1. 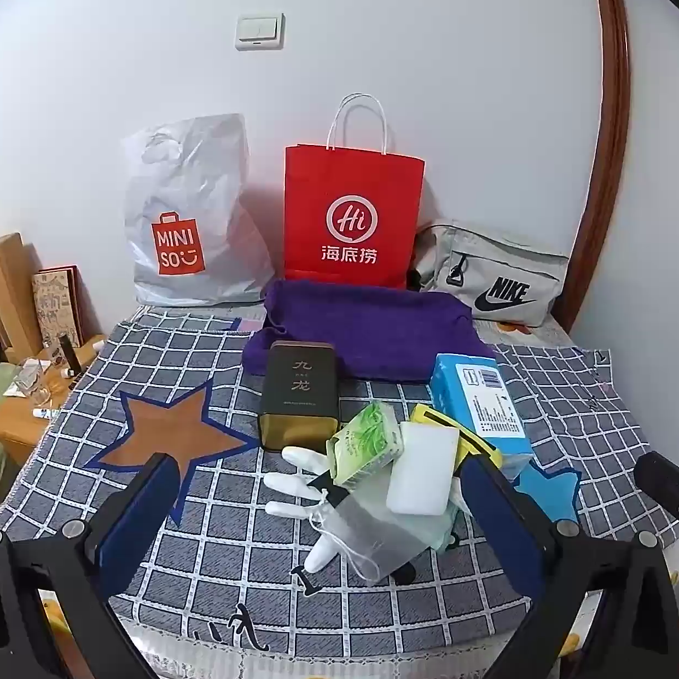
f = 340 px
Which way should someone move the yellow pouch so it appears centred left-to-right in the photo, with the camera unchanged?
left
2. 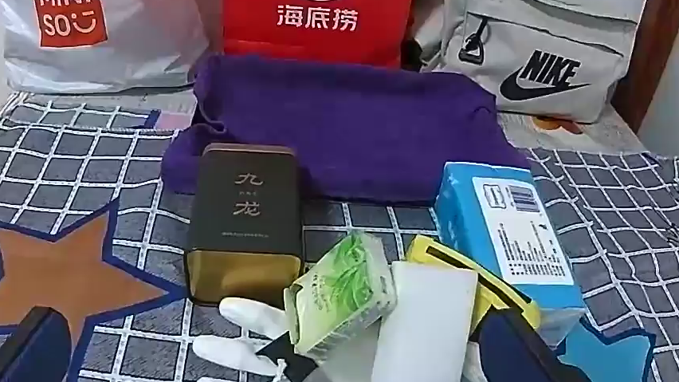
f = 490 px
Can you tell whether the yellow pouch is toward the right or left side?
right
